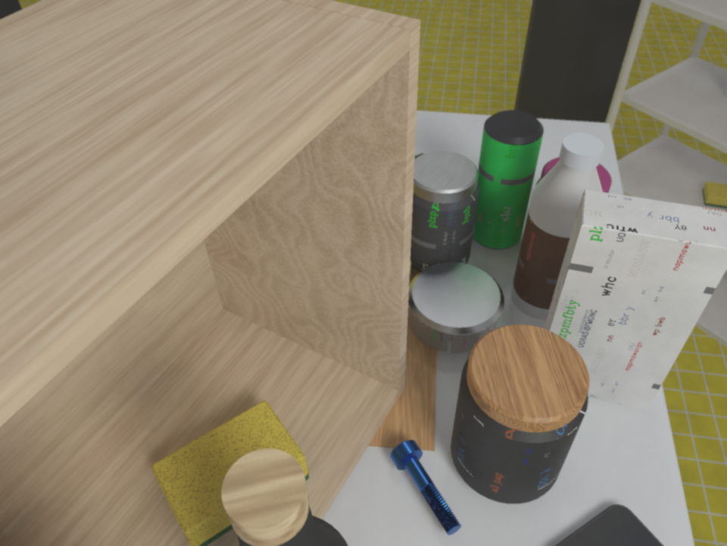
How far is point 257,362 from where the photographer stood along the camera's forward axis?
53.1 cm

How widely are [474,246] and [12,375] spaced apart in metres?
0.526

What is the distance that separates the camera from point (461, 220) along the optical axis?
0.558 m

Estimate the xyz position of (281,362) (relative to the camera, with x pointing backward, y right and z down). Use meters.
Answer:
(-0.531, -0.070, 0.076)

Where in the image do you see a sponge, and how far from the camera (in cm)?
(209, 465), 43.1 cm

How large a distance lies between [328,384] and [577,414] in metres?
0.205

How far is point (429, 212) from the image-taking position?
1.806ft

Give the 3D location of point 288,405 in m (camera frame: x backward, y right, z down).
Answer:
(-0.501, -0.060, 0.106)

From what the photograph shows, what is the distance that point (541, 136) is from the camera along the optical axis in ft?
1.803

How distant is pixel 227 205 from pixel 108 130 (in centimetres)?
6.4

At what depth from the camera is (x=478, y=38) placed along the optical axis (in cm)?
262.9

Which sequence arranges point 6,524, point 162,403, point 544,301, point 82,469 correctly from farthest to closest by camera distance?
point 544,301
point 162,403
point 82,469
point 6,524

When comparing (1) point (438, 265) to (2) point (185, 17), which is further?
(1) point (438, 265)

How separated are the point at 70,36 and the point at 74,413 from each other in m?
0.272

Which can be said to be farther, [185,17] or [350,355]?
[350,355]

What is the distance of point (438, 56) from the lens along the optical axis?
252.5cm

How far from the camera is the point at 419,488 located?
449mm

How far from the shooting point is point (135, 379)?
497mm
